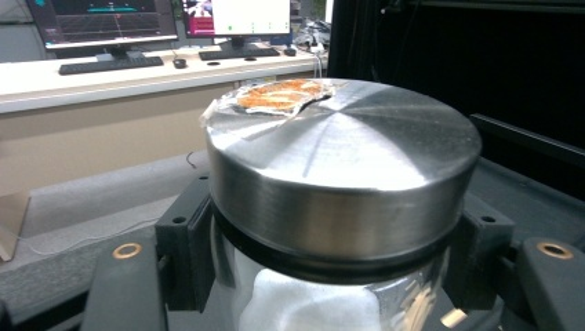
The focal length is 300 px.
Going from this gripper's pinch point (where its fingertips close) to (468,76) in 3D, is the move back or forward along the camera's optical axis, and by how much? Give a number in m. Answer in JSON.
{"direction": "forward", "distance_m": 0.974}

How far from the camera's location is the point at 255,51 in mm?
1768

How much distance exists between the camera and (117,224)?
165.6cm

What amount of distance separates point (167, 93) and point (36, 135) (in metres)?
0.541

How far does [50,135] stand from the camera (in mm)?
1235

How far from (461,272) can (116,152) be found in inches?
61.97

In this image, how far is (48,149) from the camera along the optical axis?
125.3 centimetres

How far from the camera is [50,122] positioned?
1212mm

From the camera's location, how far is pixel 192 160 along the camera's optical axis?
223.8 cm

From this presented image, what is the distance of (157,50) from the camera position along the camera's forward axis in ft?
5.902

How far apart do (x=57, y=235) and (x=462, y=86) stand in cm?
204.7

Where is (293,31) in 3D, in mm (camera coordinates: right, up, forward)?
(4, 854, 1891)

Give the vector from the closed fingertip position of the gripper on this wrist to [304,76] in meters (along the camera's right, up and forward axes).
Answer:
(0.057, 0.517, 1.593)

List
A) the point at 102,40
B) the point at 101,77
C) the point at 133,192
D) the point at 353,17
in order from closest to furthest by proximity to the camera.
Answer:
the point at 353,17 < the point at 101,77 < the point at 102,40 < the point at 133,192

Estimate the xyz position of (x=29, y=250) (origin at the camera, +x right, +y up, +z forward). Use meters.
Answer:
(-1.305, -0.420, 1.476)

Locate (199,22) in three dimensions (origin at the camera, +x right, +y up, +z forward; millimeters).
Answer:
(-538, 827, 1720)

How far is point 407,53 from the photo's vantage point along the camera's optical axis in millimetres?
1255

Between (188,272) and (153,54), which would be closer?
(188,272)

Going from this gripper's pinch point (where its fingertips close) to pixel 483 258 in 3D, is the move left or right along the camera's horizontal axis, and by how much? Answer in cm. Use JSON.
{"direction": "right", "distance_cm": 3.9}

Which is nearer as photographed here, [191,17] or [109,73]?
[109,73]

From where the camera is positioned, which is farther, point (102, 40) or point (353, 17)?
point (102, 40)

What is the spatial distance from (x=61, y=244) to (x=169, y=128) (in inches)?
32.48

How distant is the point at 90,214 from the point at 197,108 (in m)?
0.929

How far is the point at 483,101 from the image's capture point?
3.506 feet

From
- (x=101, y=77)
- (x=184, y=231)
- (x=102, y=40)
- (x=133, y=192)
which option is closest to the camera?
(x=184, y=231)

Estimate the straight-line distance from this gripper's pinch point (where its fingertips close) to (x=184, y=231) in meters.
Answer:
0.056

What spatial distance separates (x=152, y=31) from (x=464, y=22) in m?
1.542
